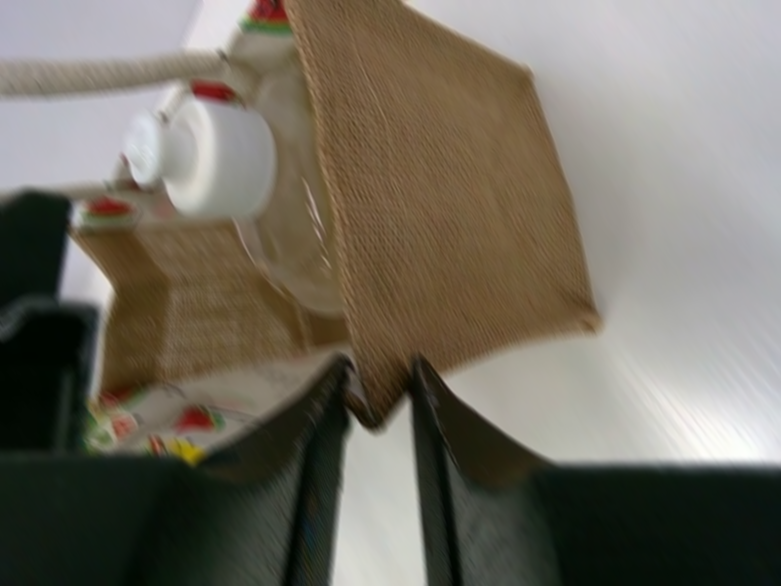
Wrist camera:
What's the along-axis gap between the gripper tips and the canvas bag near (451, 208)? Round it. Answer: About 0.05 m along the axis.
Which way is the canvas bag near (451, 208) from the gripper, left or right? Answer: Easy: right.
